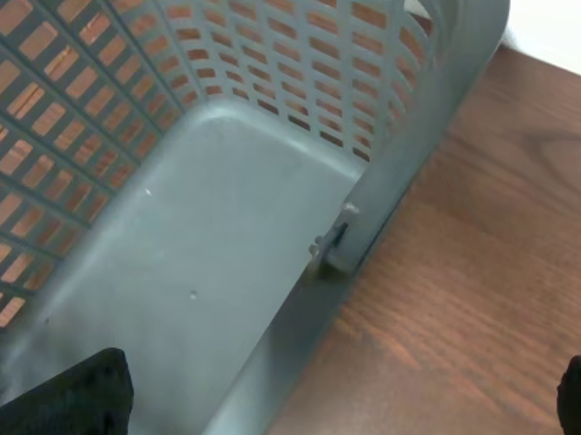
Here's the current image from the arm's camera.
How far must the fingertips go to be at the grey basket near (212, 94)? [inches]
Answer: 16.4 in.
